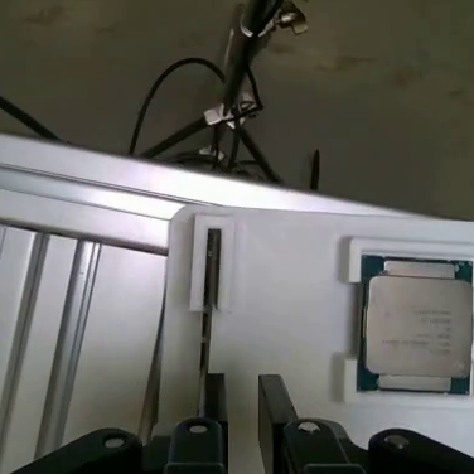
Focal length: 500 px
The processor chip seen at (416,300) is roughly 4.3 cm across.
The camera is separated from the processor chip seen at (416,300) by 19.2 cm.
